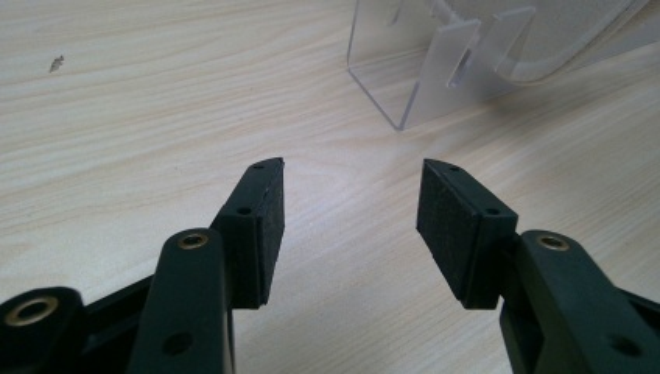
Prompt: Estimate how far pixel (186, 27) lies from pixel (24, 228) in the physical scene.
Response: 16 cm.

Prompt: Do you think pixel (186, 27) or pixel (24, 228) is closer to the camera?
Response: Pixel (24, 228).

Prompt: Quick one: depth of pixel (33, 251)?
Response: 14 cm.

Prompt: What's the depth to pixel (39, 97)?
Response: 19 cm.

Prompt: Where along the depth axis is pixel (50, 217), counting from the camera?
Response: 15 cm.

